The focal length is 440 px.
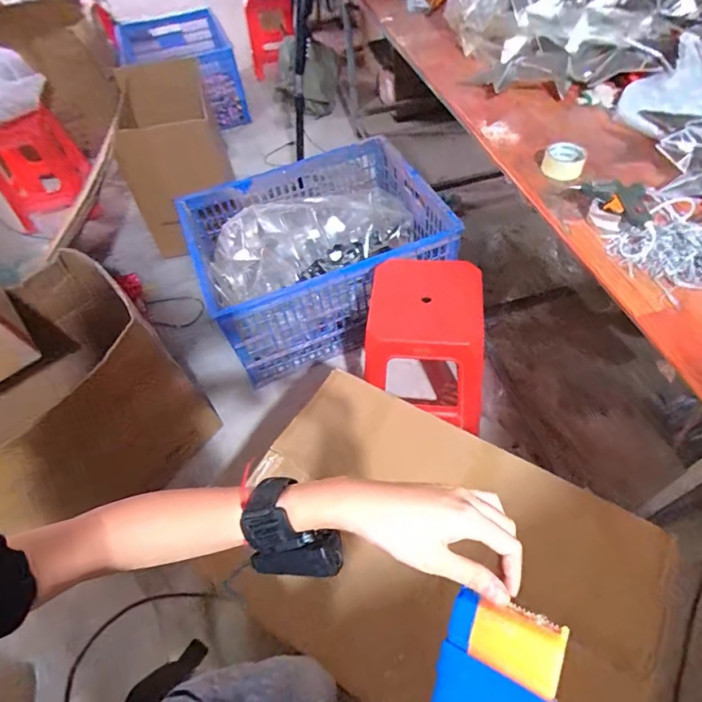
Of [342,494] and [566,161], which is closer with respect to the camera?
[342,494]

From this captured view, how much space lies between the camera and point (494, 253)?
1.94m

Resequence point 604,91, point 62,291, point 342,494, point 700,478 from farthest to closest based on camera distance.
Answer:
point 62,291 > point 604,91 > point 700,478 > point 342,494

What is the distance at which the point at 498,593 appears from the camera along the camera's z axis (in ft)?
0.98

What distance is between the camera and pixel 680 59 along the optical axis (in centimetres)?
104.7

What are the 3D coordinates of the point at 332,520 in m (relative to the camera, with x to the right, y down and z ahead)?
(-0.013, 0.122, 0.318)

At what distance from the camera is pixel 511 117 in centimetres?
125.2

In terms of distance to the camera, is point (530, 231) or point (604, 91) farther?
point (530, 231)

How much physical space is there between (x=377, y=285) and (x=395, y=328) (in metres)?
0.16

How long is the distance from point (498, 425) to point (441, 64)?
47.25 inches

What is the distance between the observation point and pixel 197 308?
200.0cm

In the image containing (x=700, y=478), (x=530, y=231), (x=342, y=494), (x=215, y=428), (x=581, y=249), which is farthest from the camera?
(x=530, y=231)

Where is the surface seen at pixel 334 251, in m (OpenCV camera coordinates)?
(-0.069, -0.431, 1.896)

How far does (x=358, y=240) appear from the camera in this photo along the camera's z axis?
6.089ft

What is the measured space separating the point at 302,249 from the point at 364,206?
1.172ft

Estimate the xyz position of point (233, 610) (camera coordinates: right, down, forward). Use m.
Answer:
(-0.267, 0.591, 1.017)

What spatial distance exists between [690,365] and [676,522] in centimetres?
87.9

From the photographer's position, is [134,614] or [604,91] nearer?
[134,614]

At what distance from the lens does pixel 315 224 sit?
1647 millimetres

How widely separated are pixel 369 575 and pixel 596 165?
3.649 feet

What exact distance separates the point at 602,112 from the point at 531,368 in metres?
0.79

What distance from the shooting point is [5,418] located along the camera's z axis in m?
1.38

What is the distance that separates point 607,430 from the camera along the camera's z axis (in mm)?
1284
